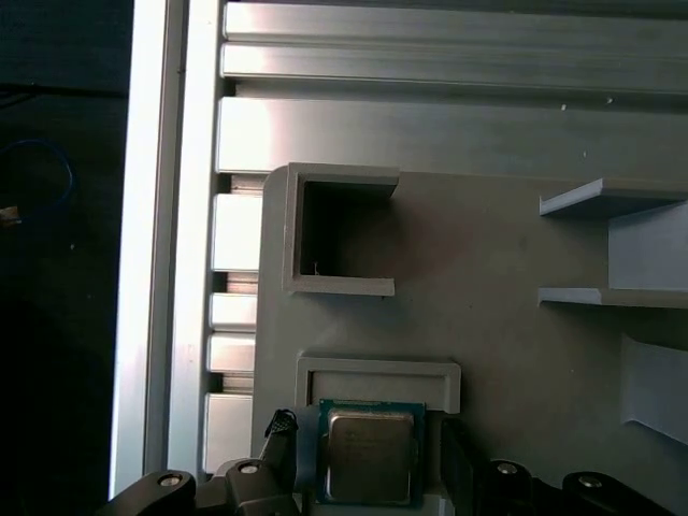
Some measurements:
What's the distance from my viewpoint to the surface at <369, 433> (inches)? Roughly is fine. Around 6 inches.
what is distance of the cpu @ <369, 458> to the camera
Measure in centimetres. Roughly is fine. Maybe 15 centimetres.
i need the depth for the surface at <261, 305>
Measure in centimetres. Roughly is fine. 16 centimetres.
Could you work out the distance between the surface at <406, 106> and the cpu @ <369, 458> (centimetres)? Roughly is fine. Approximately 13 centimetres.
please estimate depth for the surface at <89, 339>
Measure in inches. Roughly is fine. Roughly 40 inches.
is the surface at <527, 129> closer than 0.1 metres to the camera no
